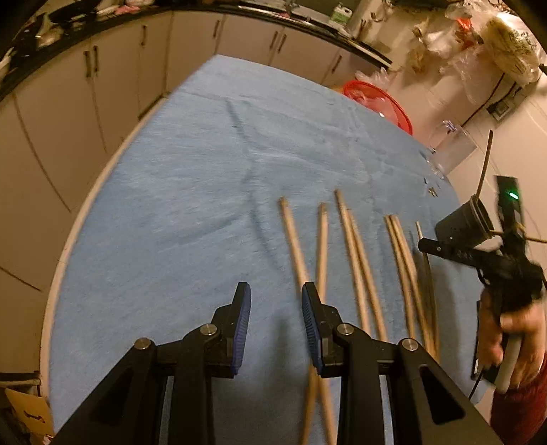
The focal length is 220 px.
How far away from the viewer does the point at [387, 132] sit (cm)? ~44.3 cm
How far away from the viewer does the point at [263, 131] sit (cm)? ~26.7 cm
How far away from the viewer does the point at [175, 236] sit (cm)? ~16.4 cm
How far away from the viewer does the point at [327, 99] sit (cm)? ~40.7 cm
